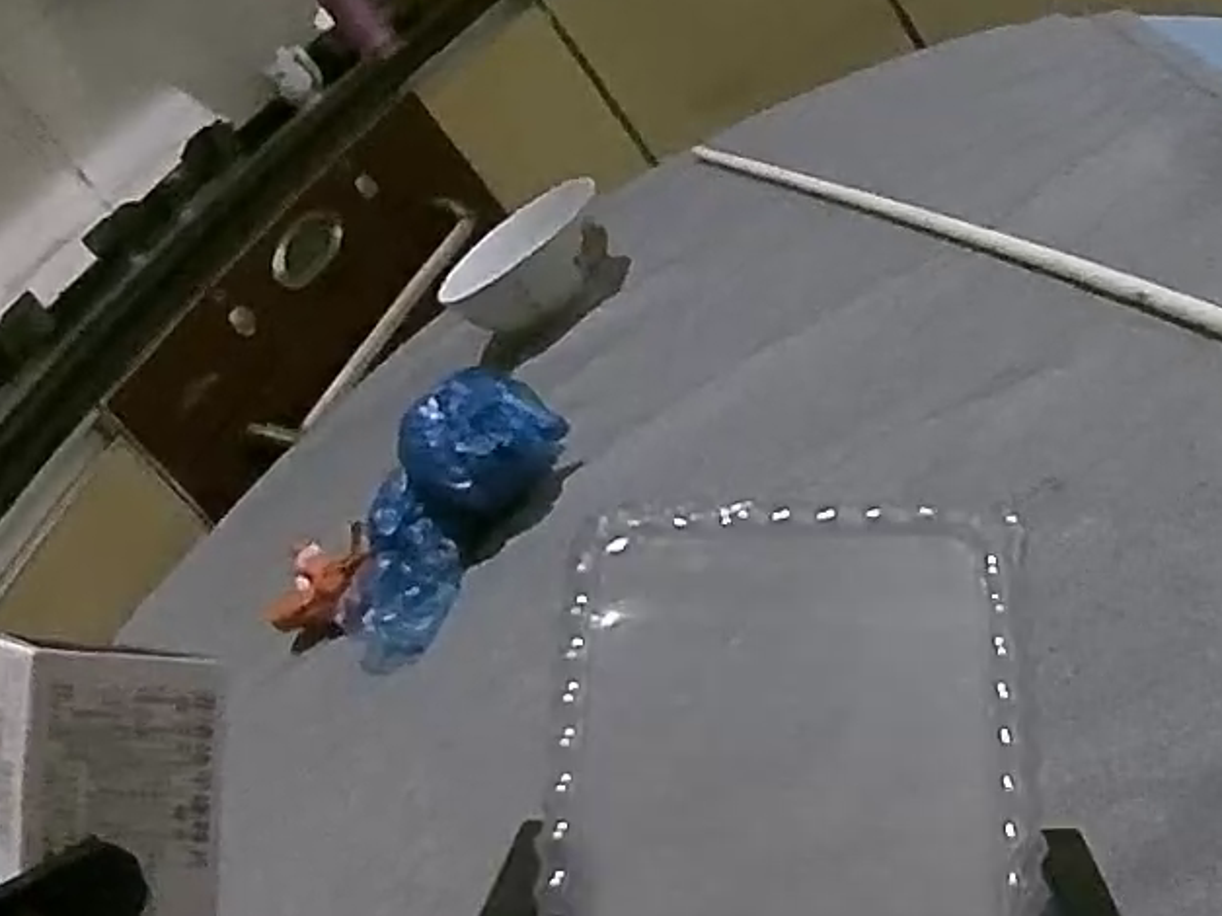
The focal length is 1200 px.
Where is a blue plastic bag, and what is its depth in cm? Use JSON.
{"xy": [478, 443], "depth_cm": 52.0}
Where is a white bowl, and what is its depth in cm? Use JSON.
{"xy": [533, 258], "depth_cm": 66.4}
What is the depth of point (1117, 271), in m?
0.410
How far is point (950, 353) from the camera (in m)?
0.447
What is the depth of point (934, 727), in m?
0.106
